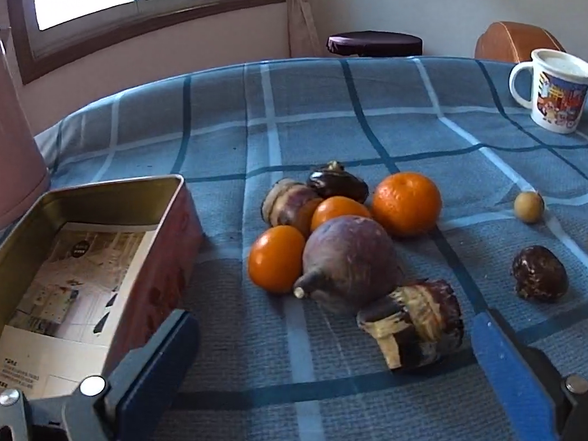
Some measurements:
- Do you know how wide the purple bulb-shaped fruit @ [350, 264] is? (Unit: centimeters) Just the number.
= 5.3
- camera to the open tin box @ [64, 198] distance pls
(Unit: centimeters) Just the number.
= 22.2
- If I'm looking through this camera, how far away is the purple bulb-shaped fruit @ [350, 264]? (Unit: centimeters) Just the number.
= 15.9
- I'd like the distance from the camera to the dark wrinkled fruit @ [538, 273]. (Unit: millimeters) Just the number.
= 170
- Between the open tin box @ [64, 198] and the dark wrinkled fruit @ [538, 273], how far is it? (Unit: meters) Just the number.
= 0.352
